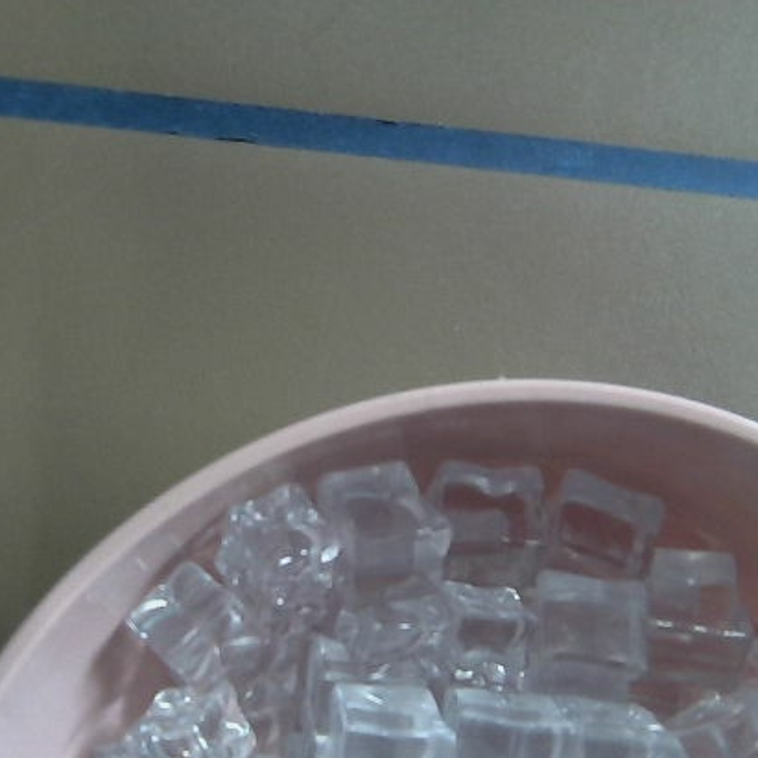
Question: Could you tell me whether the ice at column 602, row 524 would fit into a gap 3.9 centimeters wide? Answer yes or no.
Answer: Yes

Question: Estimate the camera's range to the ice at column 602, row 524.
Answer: About 18.8 centimeters

